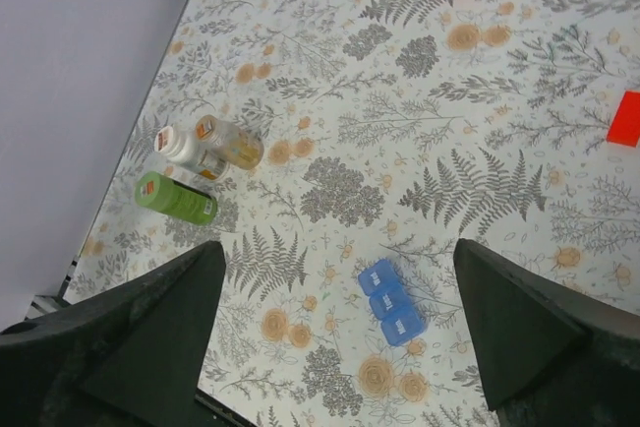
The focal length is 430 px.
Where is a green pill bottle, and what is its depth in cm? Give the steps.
Pixel: (164, 195)
Edge pixels: (136, 185), (216, 211)
Span in pixels = sqrt((216 - 136)^2 + (211 - 185)^2) = 84 px
Actual span: about 11.6 cm
Distance from the camera = focal length * actual span / span in pixels = 430 * 11.6 / 84 = 59.4 cm
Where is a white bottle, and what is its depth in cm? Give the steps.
Pixel: (179, 147)
Edge pixels: (156, 135), (227, 169)
Span in pixels = sqrt((227 - 156)^2 + (169 - 135)^2) = 79 px
Actual span: about 11.1 cm
Distance from the camera = focal length * actual span / span in pixels = 430 * 11.1 / 79 = 60.4 cm
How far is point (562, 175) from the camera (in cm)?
42.3
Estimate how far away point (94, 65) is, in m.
0.82
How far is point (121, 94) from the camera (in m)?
0.88
